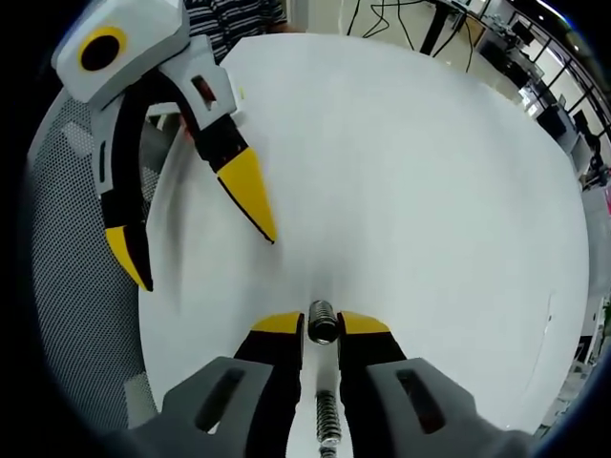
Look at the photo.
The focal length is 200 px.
shallower of the point at [360, 298] and the small steel spring at [323, 324]: small steel spring at [323, 324]
distance camera to the point at [375, 201] (inches): 6.4
measured depth of the point at [255, 200] (inches): 3.8
estimated depth of the point at [199, 171] (inches): 6.7
measured depth of the point at [144, 293] (inches): 5.5
distance the small steel spring at [323, 324] to the point at [267, 261] (inches): 2.8
